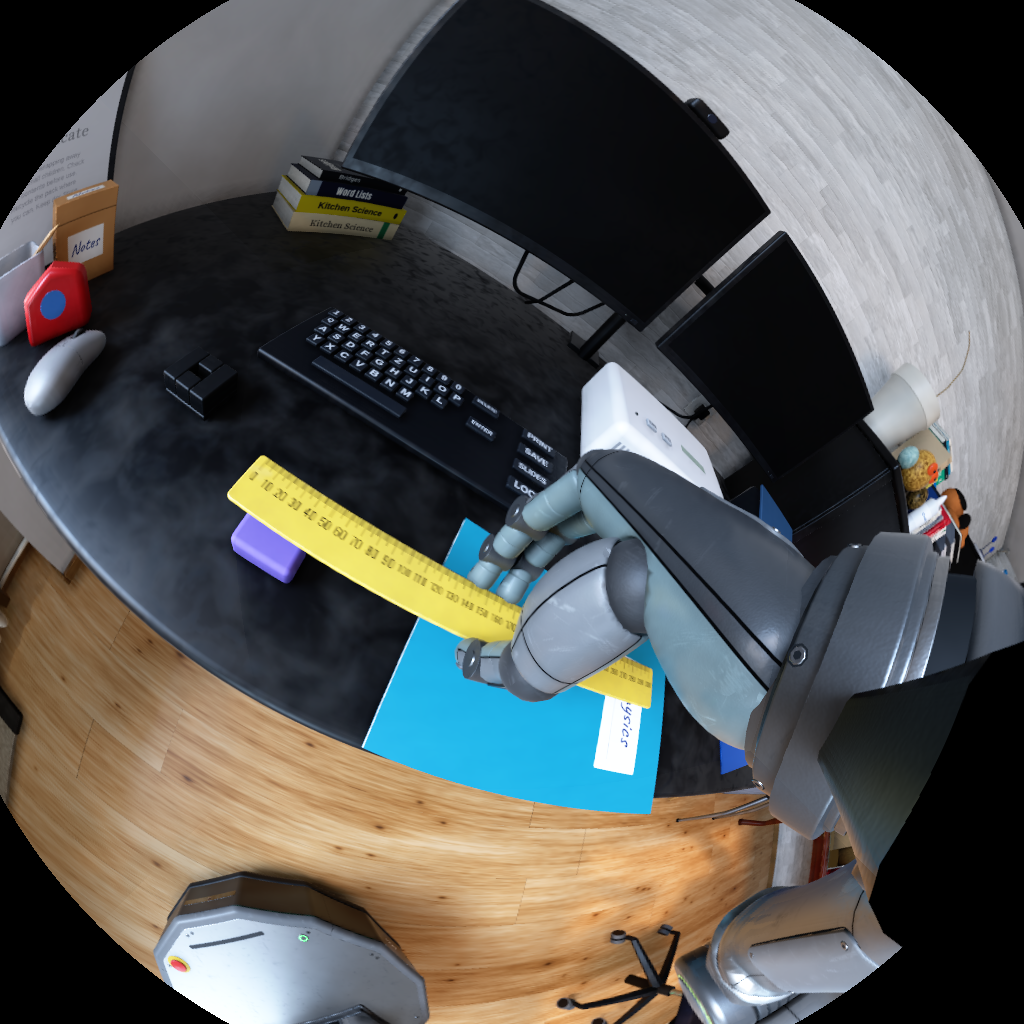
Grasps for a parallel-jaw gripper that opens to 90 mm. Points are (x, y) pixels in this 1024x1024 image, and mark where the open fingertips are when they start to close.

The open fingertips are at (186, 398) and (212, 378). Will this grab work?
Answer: No

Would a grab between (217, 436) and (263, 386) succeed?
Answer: No

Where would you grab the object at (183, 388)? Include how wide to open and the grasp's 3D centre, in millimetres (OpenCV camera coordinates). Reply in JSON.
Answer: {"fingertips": [[180, 426], [238, 370]], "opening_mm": 84, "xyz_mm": [-258, -100, 212]}

